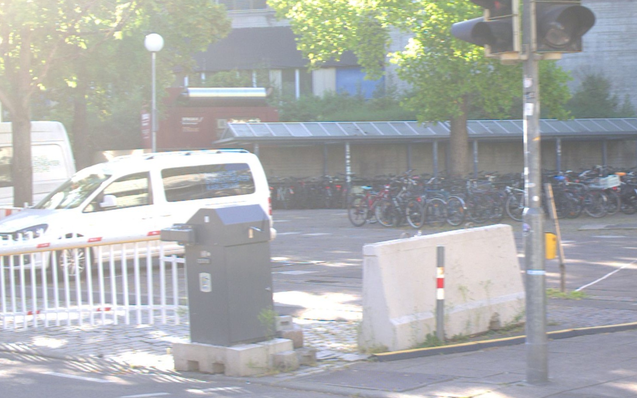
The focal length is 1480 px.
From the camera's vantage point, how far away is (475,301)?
45.9 ft

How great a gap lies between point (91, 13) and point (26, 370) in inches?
561

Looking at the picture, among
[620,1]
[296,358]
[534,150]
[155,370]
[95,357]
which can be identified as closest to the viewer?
[296,358]

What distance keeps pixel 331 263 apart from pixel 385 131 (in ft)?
80.7

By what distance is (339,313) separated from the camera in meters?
16.8

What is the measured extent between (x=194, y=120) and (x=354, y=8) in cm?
1488

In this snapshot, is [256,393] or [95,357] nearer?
[256,393]

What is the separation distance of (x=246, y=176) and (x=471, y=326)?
10.8m

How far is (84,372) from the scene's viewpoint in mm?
13385

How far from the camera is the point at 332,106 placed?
57.1 meters

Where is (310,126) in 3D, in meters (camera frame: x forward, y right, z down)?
(47.99, -0.25, -2.33)

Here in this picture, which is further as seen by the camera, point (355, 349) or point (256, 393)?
point (355, 349)

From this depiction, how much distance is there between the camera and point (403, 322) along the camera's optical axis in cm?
1337

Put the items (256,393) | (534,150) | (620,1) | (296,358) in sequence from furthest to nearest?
(620,1)
(534,150)
(296,358)
(256,393)

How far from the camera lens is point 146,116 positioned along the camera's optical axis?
53475mm

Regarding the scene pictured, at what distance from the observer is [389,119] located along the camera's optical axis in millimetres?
49143

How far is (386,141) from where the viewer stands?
2003 inches

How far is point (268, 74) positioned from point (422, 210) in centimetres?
2739

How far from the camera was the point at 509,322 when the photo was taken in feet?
46.7

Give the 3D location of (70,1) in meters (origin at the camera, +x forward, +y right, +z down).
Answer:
(25.10, -4.18, -3.31)

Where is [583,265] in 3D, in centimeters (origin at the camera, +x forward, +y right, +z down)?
(2122, 382, 96)

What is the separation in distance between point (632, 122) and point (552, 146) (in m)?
3.06

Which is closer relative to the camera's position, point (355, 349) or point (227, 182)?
point (355, 349)
